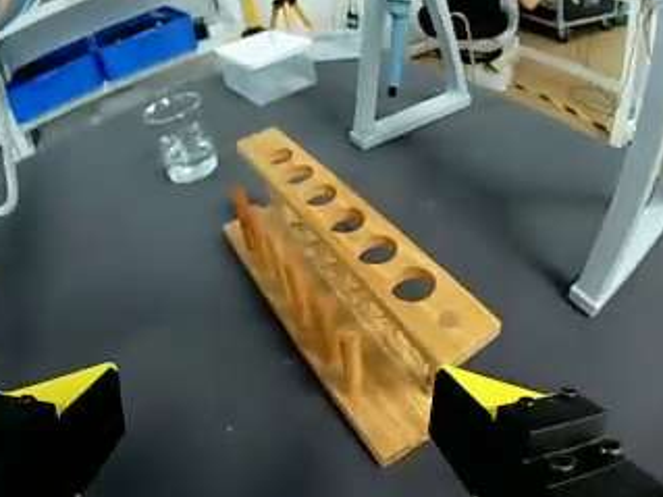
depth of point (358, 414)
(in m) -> 0.235 meters
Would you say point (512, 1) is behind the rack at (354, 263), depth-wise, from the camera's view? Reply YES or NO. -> YES
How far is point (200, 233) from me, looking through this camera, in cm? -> 39.3 centimeters
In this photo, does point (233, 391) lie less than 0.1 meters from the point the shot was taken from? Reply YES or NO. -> NO
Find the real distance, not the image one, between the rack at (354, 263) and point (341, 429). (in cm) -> 10.1 centimeters
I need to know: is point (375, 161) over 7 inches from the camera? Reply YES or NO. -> YES
